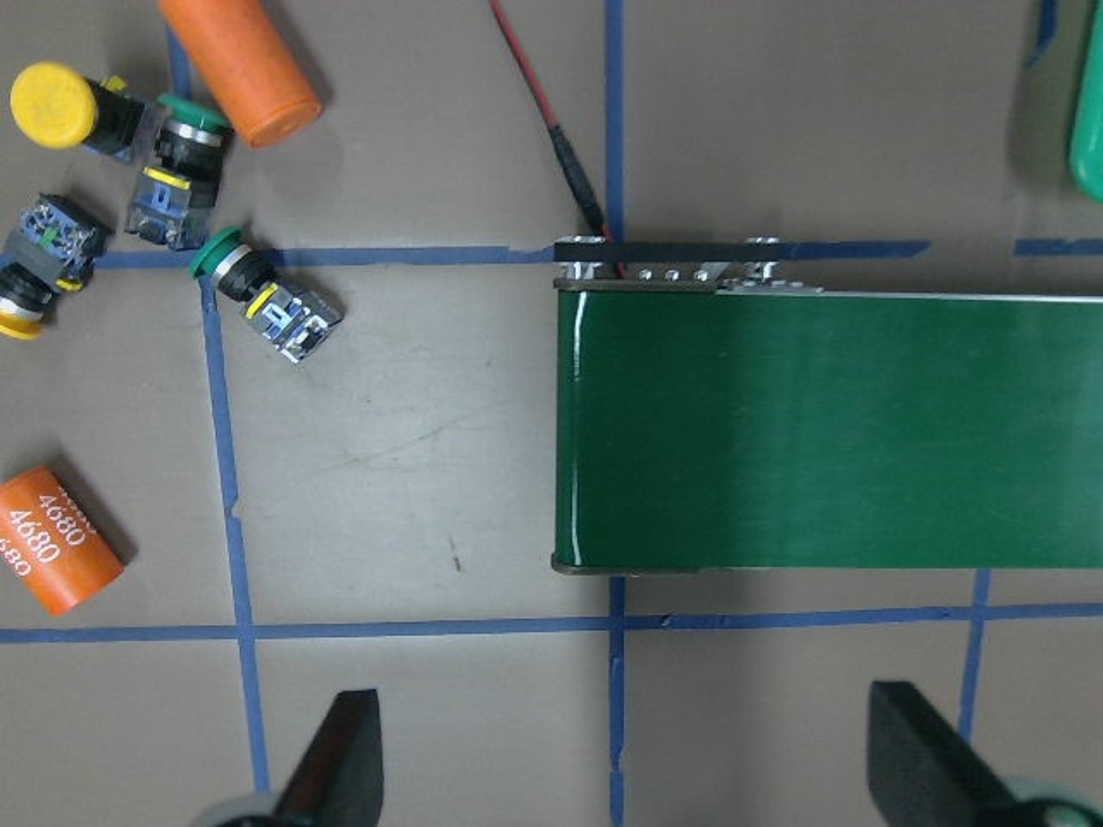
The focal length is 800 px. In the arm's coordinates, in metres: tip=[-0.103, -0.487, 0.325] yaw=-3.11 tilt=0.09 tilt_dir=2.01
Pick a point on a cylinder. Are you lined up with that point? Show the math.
Cylinder: at (231, 42)
Going straight down, the gripper lands at: (565, 429)
Error right in the image ~ -0.163 m
Error up in the image ~ 0.201 m
Image right, in the arm's axes = (cos(yaw), sin(yaw)) = (cos(-3.11), sin(-3.11)) = (-1.000, -0.032)
Image up, in the arm's axes = (-sin(yaw), cos(yaw)) = (0.032, -1.000)
Move = error right * image right + error up * image up = -0.163 * (-1.000, -0.032) + 0.201 * (0.032, -1.000) = (0.169, -0.196) m
New position = tip + move = (-0.103, -0.487) + (0.169, -0.196) = (0.066, -0.683) m
Length of the move = sqrt(0.169**2 + (-0.196)**2) = 0.259 m
Lined up (within 0.02 m)? 0.259 >= 0.02, so no
